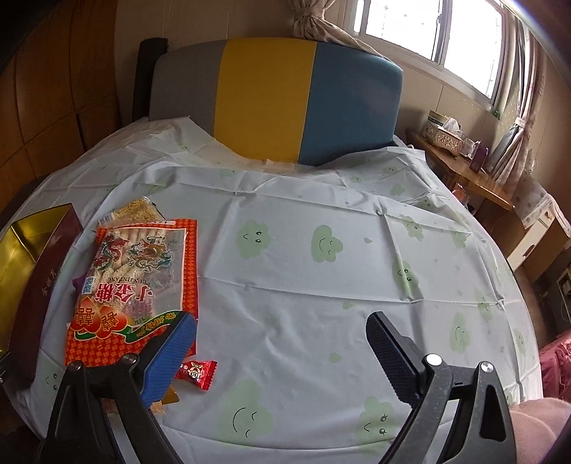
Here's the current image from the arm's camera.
is the spot at 369,96 behind the spot at 306,263 depth-wise
Return a boolean.

true

Checking: how far is the spot at 122,103 from my camera right now?

Looks like 0.926 metres.

how far away is the spot at 282,358 from the camera in this shot

I'd say 0.189 metres.

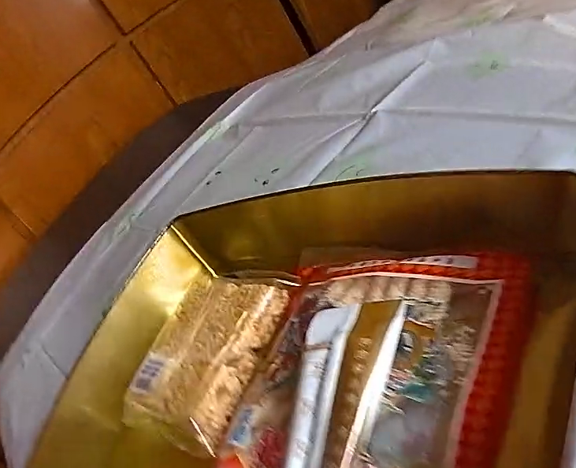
is the spot at 261,229 behind the spot at 424,102 depth-wise
Return a boolean.

false

Checking: how far is the spot at 198,243 from my camera right now?

Looks like 0.354 metres.

how far away is the spot at 477,112 from the camera in this shot

I'd say 0.348 metres.

